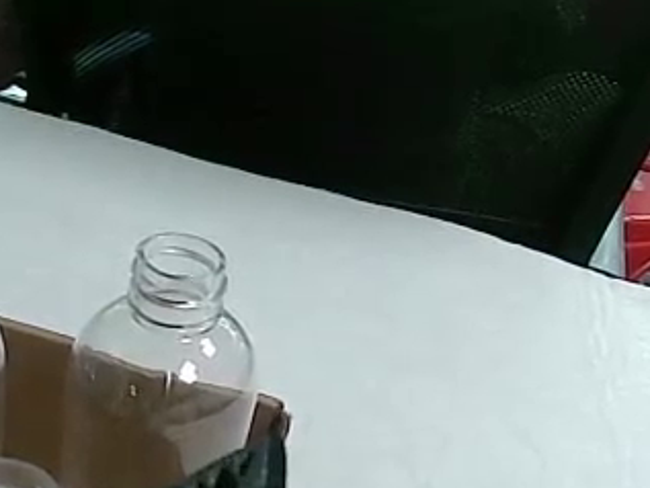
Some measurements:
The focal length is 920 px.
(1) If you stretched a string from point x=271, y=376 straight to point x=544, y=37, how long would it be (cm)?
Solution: 30.1 centimetres
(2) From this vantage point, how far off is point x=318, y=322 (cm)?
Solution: 37.6 centimetres
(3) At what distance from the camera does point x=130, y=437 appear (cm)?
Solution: 19.2 centimetres
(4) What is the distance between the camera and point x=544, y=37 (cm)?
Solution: 54.4 centimetres
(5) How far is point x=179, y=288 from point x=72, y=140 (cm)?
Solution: 30.1 centimetres
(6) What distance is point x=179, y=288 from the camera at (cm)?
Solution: 18.4 centimetres
